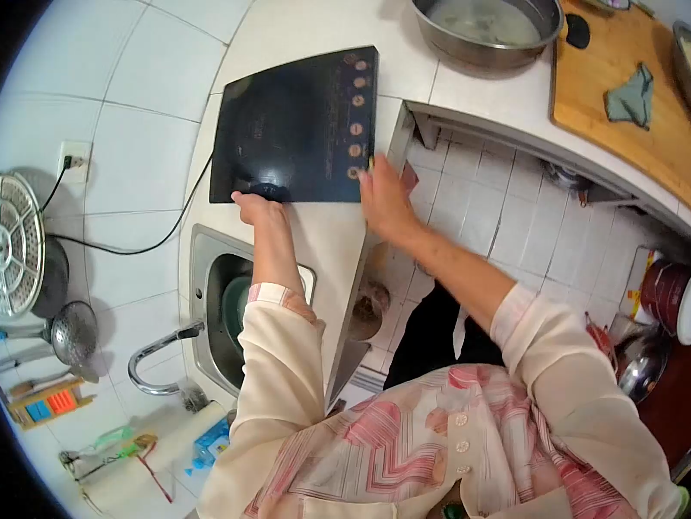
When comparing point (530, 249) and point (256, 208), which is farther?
point (530, 249)

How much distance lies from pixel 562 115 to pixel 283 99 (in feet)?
1.61

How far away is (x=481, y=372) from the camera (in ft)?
0.91

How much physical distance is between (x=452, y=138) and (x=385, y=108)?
794mm

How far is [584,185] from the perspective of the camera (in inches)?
30.74

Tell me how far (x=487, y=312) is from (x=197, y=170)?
0.76 metres

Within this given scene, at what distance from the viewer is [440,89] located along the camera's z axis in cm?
37.3

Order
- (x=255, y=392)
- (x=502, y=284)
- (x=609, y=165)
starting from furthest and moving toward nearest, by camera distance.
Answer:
1. (x=609, y=165)
2. (x=502, y=284)
3. (x=255, y=392)

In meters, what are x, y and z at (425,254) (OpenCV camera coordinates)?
(0.094, -0.006, 0.303)

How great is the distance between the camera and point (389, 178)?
334mm

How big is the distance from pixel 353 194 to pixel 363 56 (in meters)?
0.24

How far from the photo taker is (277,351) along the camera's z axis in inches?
10.88

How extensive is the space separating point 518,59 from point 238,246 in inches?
26.60

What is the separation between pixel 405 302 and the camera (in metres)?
1.29

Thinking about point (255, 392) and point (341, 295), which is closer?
point (255, 392)

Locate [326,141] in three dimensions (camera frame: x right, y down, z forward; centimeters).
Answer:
(-3.4, -18.6, 39.3)

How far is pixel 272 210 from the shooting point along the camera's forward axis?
41.3 cm

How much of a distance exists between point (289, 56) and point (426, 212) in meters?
0.89

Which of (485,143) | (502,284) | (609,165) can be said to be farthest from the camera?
(485,143)

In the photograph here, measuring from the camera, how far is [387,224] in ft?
1.06

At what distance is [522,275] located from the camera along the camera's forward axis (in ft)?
3.44

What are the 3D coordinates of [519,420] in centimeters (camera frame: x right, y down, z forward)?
(14.1, 14.0, 15.7)

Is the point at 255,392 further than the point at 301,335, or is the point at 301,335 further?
the point at 301,335
